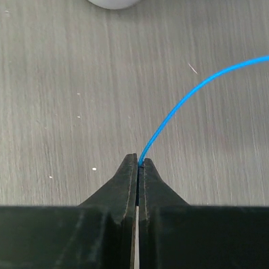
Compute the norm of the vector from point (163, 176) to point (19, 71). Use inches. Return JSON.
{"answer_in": 10.5}
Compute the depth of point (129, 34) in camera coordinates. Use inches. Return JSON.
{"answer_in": 16.8}
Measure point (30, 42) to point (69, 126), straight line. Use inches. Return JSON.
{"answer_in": 5.2}
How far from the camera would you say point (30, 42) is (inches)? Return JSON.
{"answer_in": 15.0}
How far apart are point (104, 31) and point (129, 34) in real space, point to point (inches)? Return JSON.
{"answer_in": 1.6}
